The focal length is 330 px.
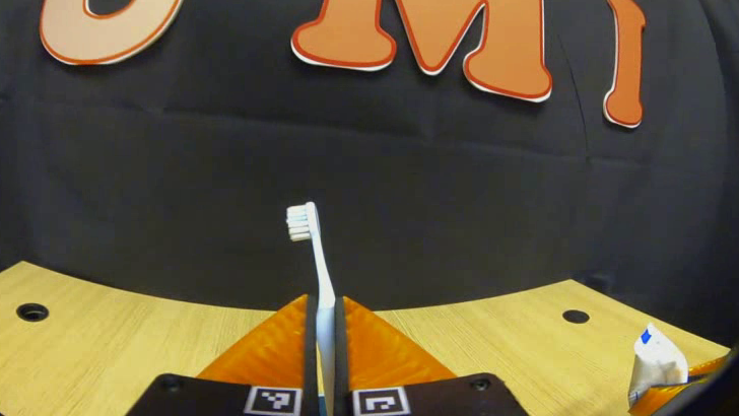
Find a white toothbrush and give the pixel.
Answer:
(316,259)

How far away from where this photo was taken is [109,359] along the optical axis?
268 millimetres

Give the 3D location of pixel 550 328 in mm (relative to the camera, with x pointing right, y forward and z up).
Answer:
(330, 484, -258)

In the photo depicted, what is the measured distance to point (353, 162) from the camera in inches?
15.99

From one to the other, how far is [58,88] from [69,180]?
15.3 cm

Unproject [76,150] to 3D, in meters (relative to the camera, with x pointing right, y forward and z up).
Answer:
(-0.399, 0.305, 0.069)

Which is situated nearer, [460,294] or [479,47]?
[479,47]

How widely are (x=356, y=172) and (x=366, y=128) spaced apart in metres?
0.07

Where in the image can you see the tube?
(653, 367)

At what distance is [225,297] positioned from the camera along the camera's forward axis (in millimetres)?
448

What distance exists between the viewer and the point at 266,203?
1.316ft

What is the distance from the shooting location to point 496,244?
527 mm

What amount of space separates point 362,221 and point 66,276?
0.54m

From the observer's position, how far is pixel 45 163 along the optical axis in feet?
0.97

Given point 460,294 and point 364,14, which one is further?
point 460,294

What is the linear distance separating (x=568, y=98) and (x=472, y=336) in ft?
1.55

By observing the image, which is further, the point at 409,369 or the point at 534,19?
the point at 534,19

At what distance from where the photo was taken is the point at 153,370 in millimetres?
286

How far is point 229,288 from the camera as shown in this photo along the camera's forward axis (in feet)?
1.45
